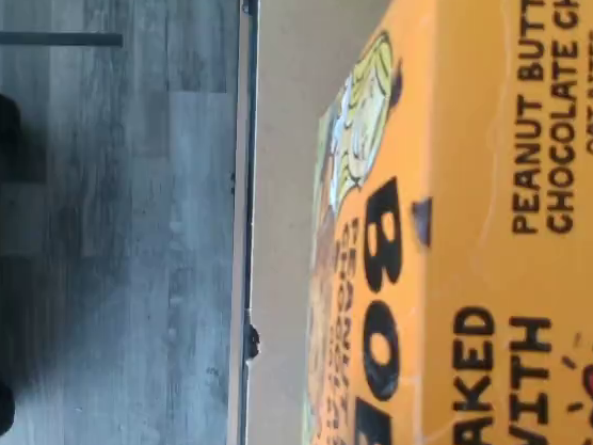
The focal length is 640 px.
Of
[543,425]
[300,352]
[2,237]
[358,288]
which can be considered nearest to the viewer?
[543,425]

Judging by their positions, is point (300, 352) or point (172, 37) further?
point (172, 37)

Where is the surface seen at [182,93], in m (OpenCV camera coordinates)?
(-0.173, -0.196, 0.986)

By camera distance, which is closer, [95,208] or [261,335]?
[261,335]

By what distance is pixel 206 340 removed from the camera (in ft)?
3.186

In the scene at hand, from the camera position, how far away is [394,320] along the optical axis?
0.114 metres

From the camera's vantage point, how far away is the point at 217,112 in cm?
99.0

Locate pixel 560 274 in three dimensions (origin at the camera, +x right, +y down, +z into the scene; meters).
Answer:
(0.043, 0.009, 0.105)

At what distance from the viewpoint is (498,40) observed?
107mm

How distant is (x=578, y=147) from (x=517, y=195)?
0.013 m

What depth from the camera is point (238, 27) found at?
3.275 feet

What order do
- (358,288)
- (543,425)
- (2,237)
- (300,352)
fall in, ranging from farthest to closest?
(2,237)
(300,352)
(358,288)
(543,425)

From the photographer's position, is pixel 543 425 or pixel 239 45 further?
pixel 239 45

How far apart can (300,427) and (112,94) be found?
82.7 cm

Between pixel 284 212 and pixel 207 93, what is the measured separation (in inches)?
30.41

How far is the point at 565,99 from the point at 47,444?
0.992 m

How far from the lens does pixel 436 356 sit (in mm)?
103

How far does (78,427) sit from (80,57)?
0.547m

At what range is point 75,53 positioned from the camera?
976 mm

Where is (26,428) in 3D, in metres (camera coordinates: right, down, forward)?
(-0.393, 0.299, 0.942)

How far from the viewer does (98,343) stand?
0.957 m

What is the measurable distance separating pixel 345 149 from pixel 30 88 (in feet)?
2.972

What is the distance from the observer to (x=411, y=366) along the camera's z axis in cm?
10.5
